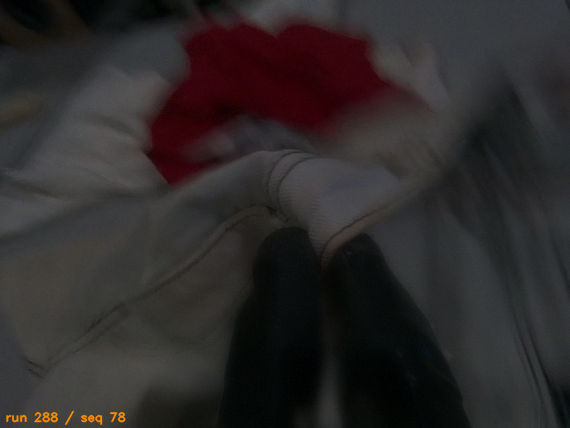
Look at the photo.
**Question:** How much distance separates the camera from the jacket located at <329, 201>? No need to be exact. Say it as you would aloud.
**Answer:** Eight centimetres

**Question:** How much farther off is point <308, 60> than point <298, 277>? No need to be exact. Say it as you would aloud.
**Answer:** Thirty-one centimetres

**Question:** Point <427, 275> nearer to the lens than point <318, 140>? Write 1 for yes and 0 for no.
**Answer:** 1

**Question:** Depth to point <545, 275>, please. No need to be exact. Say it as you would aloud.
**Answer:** Twenty-five centimetres

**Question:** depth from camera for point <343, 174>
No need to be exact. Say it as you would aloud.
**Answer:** Nine centimetres

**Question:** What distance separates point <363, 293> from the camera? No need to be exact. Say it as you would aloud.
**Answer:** Seven centimetres

